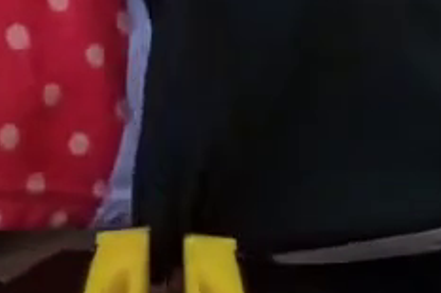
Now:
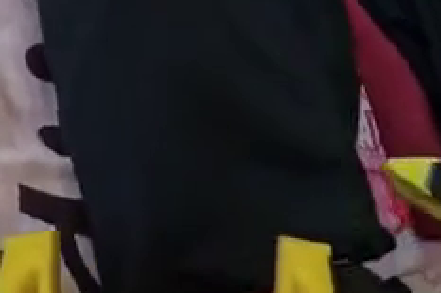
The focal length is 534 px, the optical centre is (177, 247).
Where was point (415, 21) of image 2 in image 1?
out of view
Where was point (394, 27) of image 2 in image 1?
out of view
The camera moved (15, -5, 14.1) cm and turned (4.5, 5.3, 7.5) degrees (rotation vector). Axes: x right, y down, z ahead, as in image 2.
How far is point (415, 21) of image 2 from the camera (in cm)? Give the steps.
Match in image 1: out of view, so can't triangulate
Depth: about 47.0 cm
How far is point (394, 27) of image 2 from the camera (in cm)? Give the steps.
Match in image 1: out of view, so can't triangulate
Depth: about 48.4 cm
